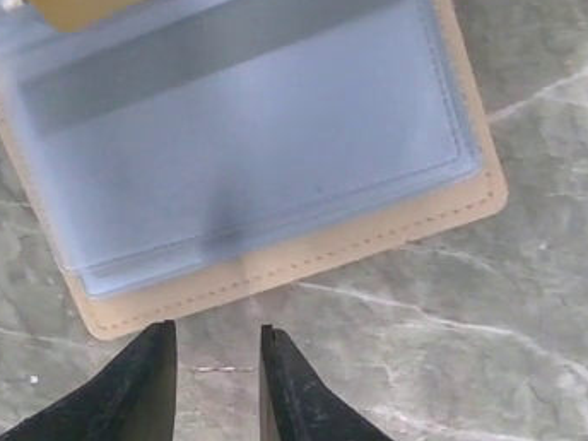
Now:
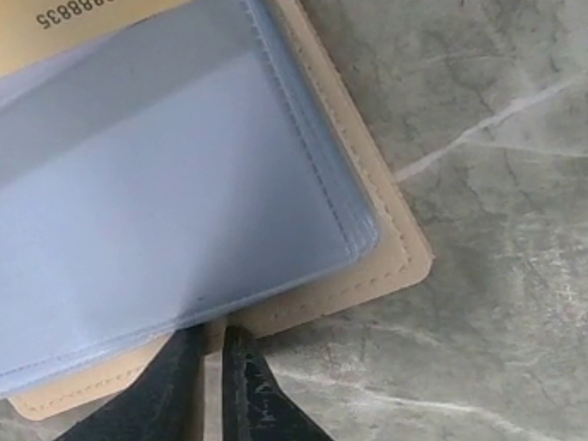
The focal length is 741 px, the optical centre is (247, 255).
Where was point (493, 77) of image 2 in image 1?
[572, 46]
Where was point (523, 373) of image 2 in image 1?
[556, 299]
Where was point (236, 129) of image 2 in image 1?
[369, 62]
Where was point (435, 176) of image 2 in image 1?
[515, 122]
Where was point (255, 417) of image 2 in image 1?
on the gripper
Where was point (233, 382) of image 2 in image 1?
on the gripper
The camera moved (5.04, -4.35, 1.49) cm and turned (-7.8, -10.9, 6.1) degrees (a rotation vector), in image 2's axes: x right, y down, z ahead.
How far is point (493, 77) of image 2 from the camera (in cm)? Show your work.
In image 1: (572, 46)
Lens distortion: small
Corrected for the turn = (572, 46) rotated by (7.8, 10.9, -6.1) degrees = (748, -148)
Disparity in x = 748 − 493 = 255 px
Pixels from centre = 748 − 247 = 501 px
Depth = (focal length × move right − pixels from centre × move ahead) / disparity = (741 × 5.04 − 501 × 1.49) / 255 = (3734.64 − 746.49) / 255 = 2988.15 / 255 = 11.7 cm
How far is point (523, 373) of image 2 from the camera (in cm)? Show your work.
In image 1: (556, 299)
Lens distortion: small
Corrected for the turn = (556, 299) rotated by (7.8, 10.9, -6.1) degrees = (738, 152)
Disparity in y = 152 − 373 = -221 px
Pixels from centre = 152 − 255 = -103 px
Depth = (focal length × move down − pixels from centre × move ahead) / disparity = (741 × (-4.35) − (-103) × 1.49) / (-221) = (-3223.35 − (-153.47)) / (-221) = -3069.88 / (-221) = 13.9 cm
